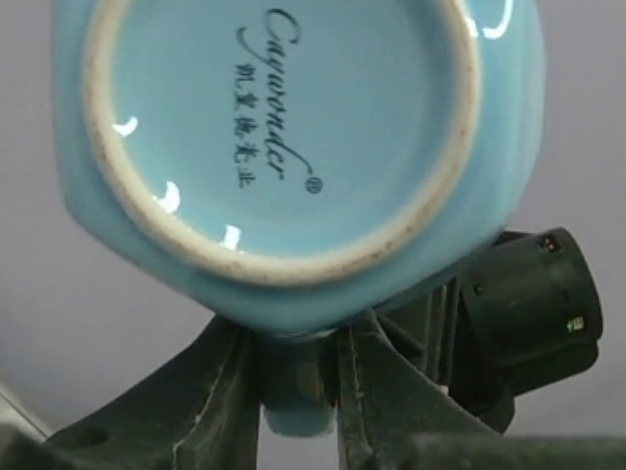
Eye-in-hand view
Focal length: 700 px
distance from camera to the spot at 192,42? The distance between the lens and the spot at 192,42 is 80 mm.
distance from camera to the spot at 429,366? The distance between the lens and the spot at 429,366 is 234 mm.
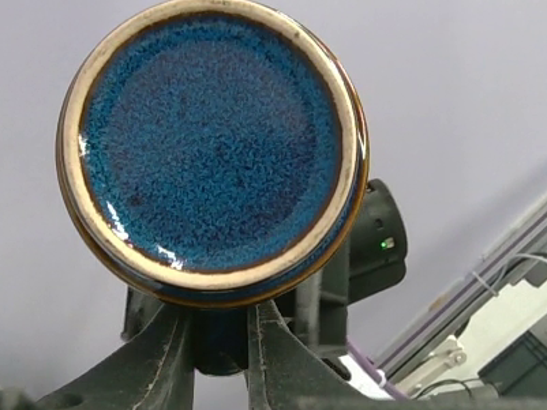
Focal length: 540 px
distance from camera to the spot at 390,105? The distance between the lens and the spot at 390,105 is 647 mm.
distance from camera to the spot at 506,345? The distance between the lens and the spot at 506,345 is 2567 mm.
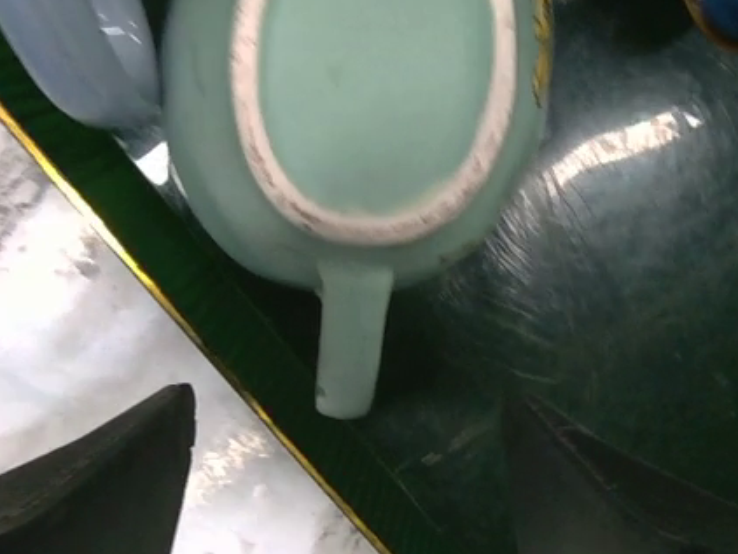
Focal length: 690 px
distance from camera to the spot at 46,41? The distance between the lens and the spot at 46,41 is 100 mm.
distance from camera to the spot at 455,313? The distance between the lens and the spot at 455,313 is 177 mm.
